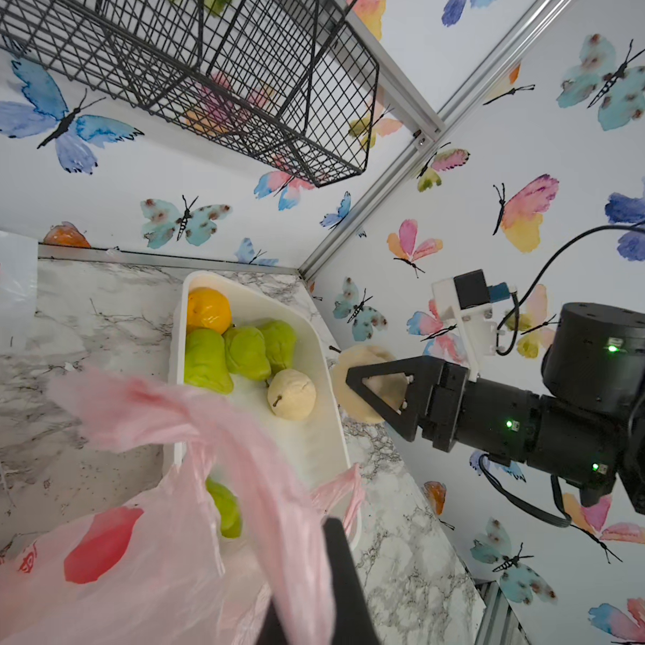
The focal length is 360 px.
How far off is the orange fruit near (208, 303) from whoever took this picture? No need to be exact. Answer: roughly 492 millimetres
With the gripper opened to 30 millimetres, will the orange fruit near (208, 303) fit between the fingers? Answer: nope
